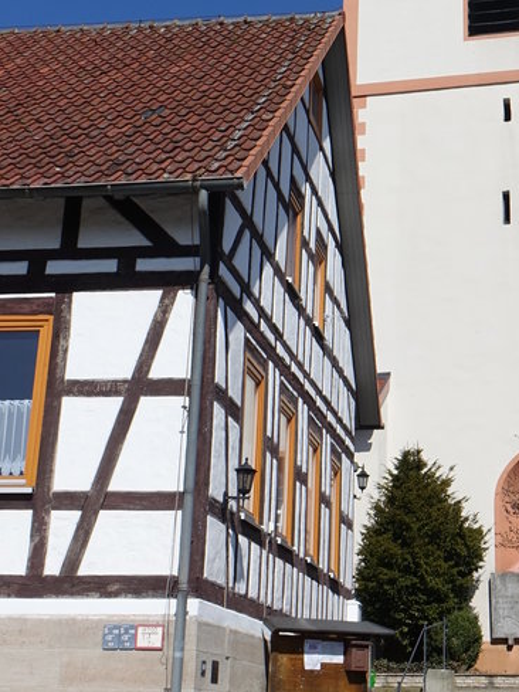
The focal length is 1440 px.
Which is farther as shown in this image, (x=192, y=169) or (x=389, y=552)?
(x=389, y=552)

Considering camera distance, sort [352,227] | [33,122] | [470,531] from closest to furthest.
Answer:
[33,122]
[352,227]
[470,531]

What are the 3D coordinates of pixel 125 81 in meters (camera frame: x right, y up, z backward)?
(-1.41, 2.79, -15.18)

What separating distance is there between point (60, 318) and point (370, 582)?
1116 centimetres

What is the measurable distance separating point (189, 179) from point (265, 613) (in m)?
4.70

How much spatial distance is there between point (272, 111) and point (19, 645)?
207 inches

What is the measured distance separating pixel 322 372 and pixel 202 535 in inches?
245

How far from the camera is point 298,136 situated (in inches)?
647

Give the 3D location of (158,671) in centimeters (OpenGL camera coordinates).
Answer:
(-77, -250, -1159)

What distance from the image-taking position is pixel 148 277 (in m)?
12.5

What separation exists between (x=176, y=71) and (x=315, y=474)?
5164 mm

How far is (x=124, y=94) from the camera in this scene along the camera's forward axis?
14.7 metres

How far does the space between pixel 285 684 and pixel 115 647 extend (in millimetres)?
2682

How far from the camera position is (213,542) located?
12.5 m

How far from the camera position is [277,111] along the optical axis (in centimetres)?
1354

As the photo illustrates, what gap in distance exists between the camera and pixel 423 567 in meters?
22.4

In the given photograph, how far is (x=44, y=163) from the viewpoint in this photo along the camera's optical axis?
12.7m

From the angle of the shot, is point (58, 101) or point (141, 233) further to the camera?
point (58, 101)

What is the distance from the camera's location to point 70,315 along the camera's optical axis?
493 inches

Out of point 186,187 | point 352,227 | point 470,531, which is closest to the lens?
point 186,187

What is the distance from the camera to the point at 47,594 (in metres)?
11.9

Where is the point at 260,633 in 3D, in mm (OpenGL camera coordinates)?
(21, -2692, -14023)

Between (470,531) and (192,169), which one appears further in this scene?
(470,531)
